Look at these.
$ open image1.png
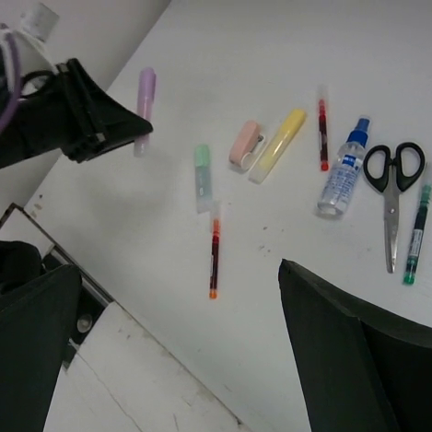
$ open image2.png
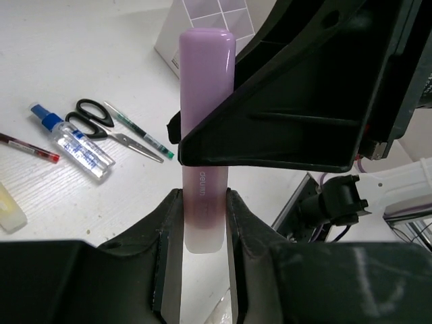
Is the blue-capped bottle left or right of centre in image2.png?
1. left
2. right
1
